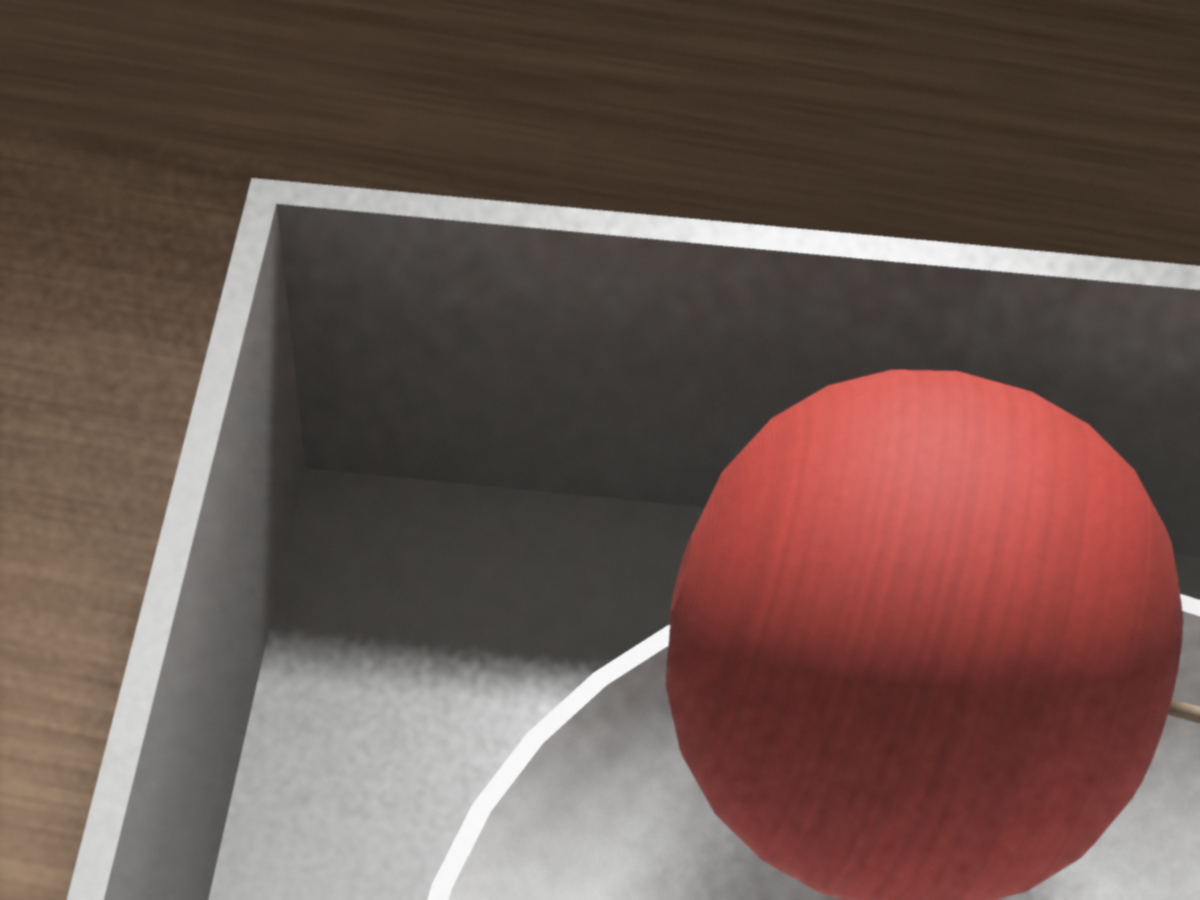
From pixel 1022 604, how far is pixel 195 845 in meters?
0.151

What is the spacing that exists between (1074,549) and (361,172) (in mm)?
234

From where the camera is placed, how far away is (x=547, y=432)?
580 mm

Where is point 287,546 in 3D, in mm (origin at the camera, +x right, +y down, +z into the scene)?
(-56, 17, 585)

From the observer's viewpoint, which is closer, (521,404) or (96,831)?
(96,831)

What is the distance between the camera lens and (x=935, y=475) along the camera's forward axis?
456 millimetres

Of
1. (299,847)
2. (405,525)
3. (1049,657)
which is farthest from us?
(405,525)

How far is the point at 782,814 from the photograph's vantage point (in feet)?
1.522

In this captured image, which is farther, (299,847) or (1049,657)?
(299,847)

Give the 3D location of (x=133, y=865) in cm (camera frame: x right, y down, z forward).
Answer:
(-6.9, 6.1, 47.7)

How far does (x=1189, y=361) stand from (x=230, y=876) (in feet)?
0.599

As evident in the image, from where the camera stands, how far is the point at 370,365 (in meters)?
0.571

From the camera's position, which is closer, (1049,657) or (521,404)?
(1049,657)

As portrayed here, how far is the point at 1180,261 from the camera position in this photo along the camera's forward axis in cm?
63.3

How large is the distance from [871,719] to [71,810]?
167 mm

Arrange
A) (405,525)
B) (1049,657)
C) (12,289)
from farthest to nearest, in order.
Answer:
(12,289)
(405,525)
(1049,657)

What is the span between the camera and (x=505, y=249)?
0.543 meters

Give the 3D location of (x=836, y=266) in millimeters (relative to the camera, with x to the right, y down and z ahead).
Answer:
(39, -30, 536)

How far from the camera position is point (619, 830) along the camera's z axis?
0.520m

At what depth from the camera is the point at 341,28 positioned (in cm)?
67.2

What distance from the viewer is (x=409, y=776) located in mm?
556

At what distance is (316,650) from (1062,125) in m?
0.195

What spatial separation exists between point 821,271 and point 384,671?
10.6 cm
